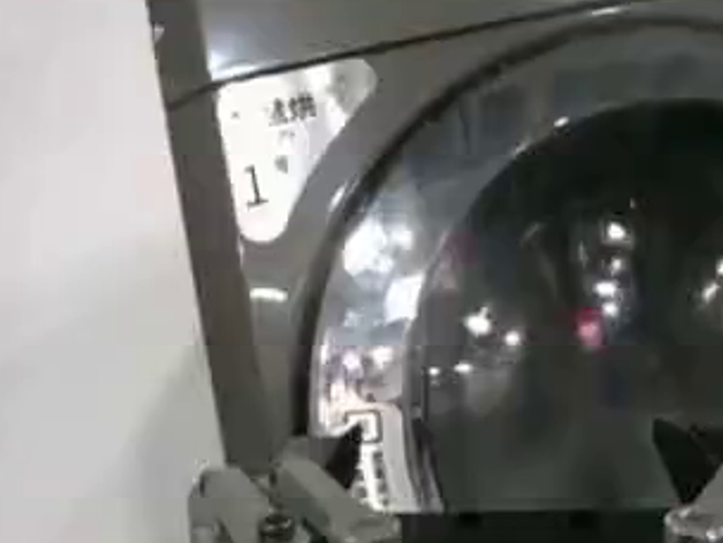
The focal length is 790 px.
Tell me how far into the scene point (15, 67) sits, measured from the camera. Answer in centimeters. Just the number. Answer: 139.1
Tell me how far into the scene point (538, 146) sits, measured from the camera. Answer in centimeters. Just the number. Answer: 55.5
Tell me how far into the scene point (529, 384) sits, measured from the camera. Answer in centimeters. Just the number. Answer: 57.2
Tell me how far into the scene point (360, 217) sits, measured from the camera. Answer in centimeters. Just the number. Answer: 56.0
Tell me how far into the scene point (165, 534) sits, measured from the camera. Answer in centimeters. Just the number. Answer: 125.5
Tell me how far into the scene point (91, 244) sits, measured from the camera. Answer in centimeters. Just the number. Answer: 133.6
